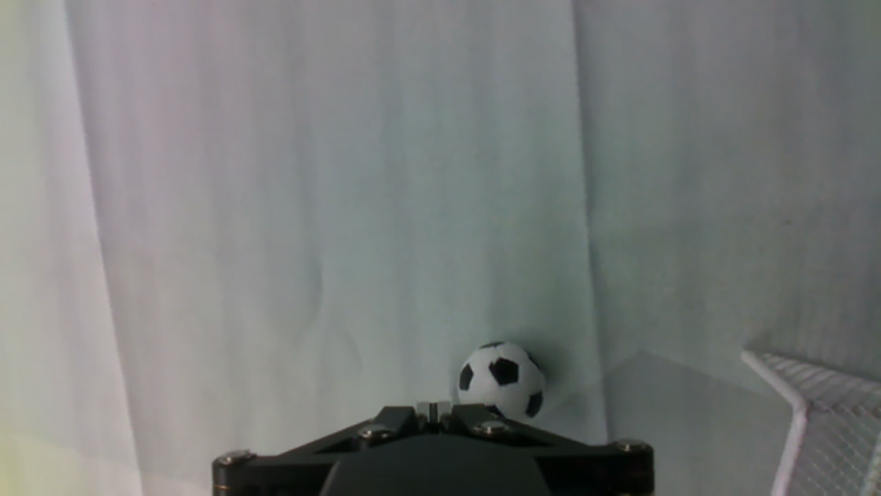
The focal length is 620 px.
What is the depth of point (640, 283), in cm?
25.6
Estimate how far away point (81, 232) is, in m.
0.281
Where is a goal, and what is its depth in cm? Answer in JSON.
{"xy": [830, 463], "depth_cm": 25.1}
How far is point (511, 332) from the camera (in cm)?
26.4
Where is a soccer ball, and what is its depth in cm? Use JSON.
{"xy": [500, 376], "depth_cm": 23.7}
